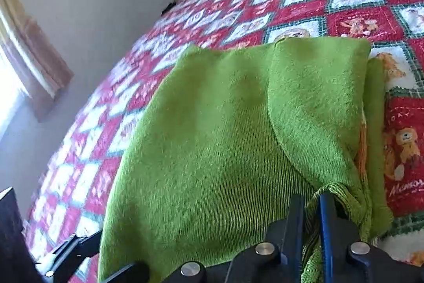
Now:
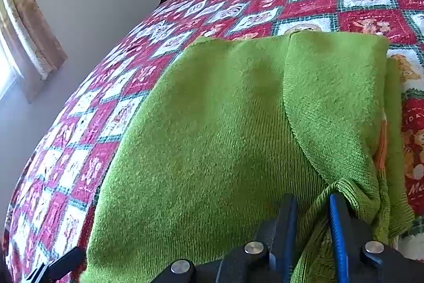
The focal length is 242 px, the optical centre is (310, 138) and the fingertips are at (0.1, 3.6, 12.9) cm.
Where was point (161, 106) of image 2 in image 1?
[156, 124]
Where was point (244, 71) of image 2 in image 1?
[231, 84]
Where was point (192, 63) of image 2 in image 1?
[183, 77]
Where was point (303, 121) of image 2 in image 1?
[286, 129]
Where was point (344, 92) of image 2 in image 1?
[324, 98]
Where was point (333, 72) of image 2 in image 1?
[314, 79]
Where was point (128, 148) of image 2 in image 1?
[129, 166]
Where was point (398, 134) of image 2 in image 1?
[379, 136]
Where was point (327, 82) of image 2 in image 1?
[308, 89]
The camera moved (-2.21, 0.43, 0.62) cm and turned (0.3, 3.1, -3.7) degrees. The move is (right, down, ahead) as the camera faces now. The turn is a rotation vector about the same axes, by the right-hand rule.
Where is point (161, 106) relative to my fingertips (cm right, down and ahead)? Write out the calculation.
In image 1: (156, 124)
Lens distortion: too large to triangulate
Depth ~ 16.3 cm
Right of the camera ~ -11.6 cm
Down from the camera ~ -2.6 cm
From the fingertips = (right, down, depth) - fingertips = (-11.6, -2.6, 16.3) - (0.1, 3.6, 12.9) = (-11.7, -6.2, 3.4) cm
If I closed now, would that point be between the fingertips? no
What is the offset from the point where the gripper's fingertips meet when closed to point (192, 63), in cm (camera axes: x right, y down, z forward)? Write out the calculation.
In image 1: (183, 77)
Lens distortion: too large to triangulate
Depth ~ 20.3 cm
Right of the camera ~ -11.1 cm
Down from the camera ~ -7.1 cm
From the fingertips = (right, down, depth) - fingertips = (-11.1, -7.1, 20.3) - (0.1, 3.6, 12.9) = (-11.2, -10.7, 7.4) cm
If I closed now, would that point be between the fingertips? no
